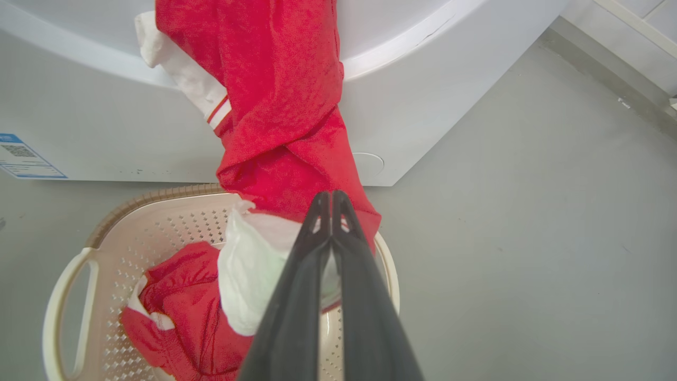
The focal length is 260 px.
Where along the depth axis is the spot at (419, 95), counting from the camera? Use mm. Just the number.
296

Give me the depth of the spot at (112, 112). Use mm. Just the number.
265

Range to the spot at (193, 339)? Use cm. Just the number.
28.2

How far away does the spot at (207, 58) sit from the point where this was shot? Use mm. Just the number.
205

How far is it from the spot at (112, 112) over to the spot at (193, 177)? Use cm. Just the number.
14.6

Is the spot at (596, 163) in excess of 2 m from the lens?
Nope

